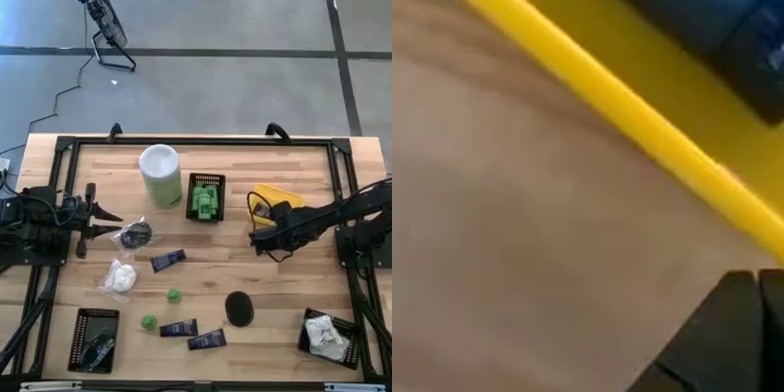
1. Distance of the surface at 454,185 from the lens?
roughly 15.4 cm
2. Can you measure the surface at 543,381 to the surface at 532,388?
roughly 0.3 cm
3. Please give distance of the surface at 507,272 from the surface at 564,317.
roughly 1.5 cm
